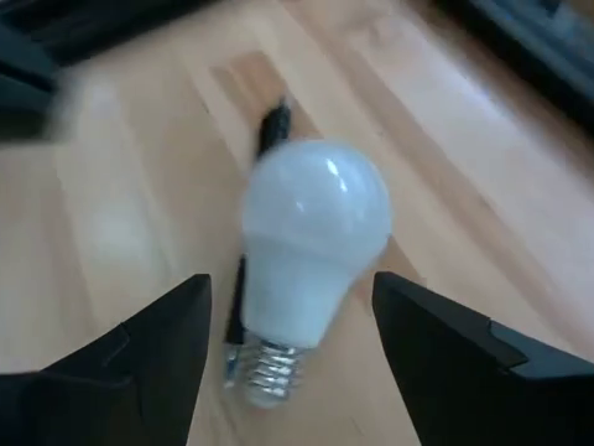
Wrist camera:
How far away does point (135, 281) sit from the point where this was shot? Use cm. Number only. 18.3
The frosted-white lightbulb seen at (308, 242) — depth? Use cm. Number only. 14.1
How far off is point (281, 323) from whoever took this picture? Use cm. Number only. 14.2
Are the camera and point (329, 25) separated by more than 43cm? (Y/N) N
